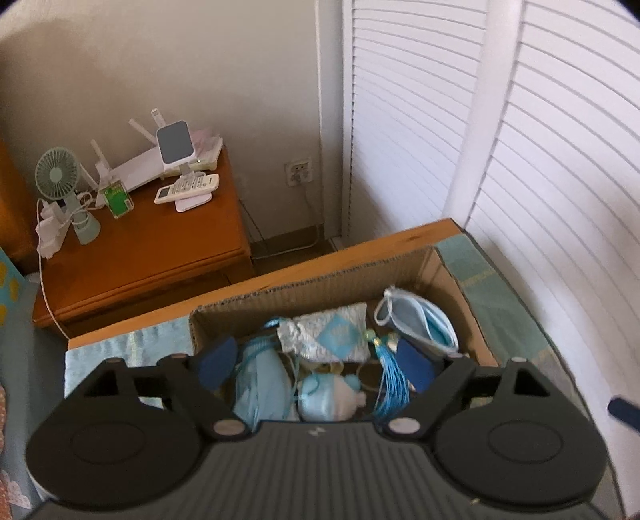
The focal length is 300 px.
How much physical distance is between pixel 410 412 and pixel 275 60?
0.762m

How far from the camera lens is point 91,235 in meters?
0.482

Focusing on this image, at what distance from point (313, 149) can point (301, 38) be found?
1.114 feet

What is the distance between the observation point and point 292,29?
1.763 ft

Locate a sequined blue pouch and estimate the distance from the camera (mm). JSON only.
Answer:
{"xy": [332, 332], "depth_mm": 232}

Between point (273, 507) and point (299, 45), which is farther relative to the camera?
point (299, 45)

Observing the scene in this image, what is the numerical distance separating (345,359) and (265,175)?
723 mm

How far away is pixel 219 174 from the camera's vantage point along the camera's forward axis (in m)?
0.586

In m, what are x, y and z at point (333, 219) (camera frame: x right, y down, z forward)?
(0.059, -0.173, 1.032)

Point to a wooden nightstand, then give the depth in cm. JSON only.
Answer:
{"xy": [140, 248], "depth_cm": 46.3}

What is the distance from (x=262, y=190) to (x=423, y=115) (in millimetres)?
560

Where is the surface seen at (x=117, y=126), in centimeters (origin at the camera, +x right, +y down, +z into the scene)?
(-48.7, -34.9, 54.8)

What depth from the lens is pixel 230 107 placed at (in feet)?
2.118

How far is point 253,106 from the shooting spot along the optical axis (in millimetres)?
665

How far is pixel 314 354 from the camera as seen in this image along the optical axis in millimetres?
233

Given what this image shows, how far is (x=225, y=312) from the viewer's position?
0.243m

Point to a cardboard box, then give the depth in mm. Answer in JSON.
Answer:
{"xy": [300, 288], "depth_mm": 252}

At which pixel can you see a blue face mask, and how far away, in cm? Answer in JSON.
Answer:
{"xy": [420, 324], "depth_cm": 23.7}

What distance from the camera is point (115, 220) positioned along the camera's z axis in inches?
20.41

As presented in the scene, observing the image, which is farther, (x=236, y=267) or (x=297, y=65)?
(x=297, y=65)

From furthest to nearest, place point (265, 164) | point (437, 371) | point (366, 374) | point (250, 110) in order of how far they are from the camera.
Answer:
point (265, 164) → point (250, 110) → point (366, 374) → point (437, 371)
